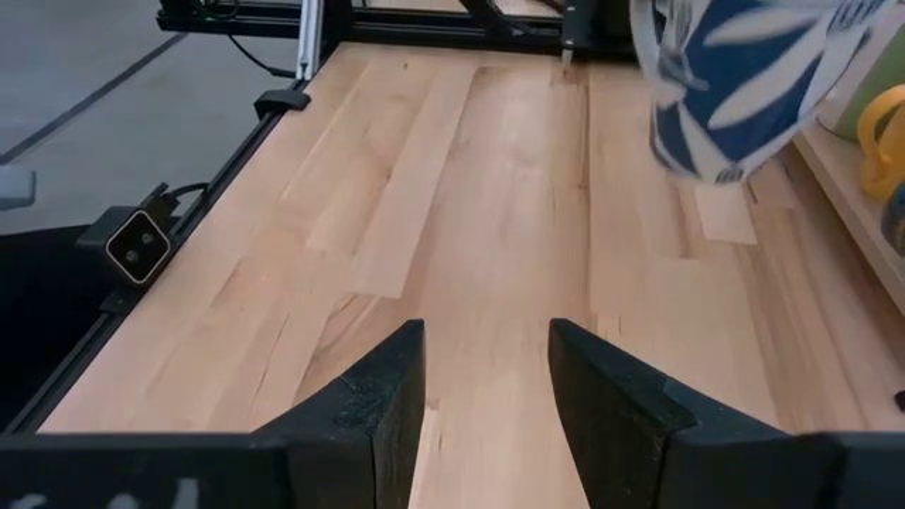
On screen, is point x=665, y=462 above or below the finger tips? Below.
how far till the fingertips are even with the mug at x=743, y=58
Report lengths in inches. 5.0 in.
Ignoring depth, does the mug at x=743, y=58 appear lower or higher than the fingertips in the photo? Higher.
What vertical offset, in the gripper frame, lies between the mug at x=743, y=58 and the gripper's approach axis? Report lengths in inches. 2.7 in up.
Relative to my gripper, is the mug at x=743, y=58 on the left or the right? Right.
